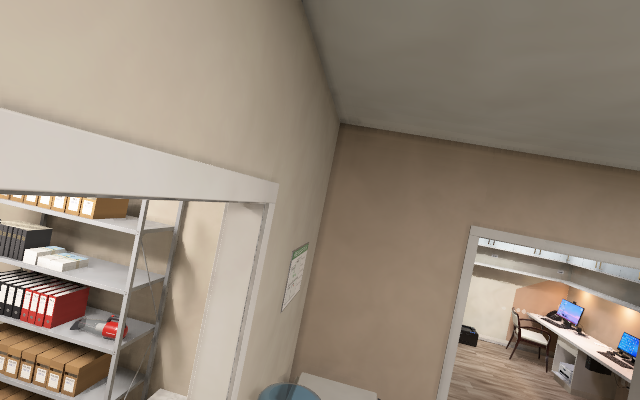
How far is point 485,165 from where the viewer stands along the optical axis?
7.354 feet

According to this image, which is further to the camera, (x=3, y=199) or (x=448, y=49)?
(x=3, y=199)

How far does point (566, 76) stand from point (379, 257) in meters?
1.538

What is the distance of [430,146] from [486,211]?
0.593 meters

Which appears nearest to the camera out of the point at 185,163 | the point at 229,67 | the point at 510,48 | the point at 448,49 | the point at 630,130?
the point at 185,163

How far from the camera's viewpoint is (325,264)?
7.832 ft

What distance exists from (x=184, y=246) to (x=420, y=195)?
6.083 feet

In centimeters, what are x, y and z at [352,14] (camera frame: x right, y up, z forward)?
(10.1, 57.8, 100.4)

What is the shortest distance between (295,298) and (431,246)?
1028 mm

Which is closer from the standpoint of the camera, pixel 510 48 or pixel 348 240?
pixel 510 48

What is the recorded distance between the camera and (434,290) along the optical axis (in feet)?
7.451

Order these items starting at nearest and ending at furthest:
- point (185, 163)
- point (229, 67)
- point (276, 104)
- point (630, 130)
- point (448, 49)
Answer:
point (185, 163), point (229, 67), point (276, 104), point (448, 49), point (630, 130)

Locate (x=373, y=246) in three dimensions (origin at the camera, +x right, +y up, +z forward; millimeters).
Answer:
(389, -338, 2340)

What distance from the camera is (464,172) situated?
7.417ft

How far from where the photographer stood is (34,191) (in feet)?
0.991

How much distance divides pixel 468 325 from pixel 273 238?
259.50 inches

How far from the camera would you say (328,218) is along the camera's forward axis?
2.392 meters

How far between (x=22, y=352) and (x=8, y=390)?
0.447 metres

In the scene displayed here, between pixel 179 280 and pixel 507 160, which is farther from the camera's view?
pixel 179 280

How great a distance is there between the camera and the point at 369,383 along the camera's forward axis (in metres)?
2.321

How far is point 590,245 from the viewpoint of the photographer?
2134 mm

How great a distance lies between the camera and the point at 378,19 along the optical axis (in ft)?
3.291

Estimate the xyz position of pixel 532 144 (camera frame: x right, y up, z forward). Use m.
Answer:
(1.314, 0.343, 1.991)
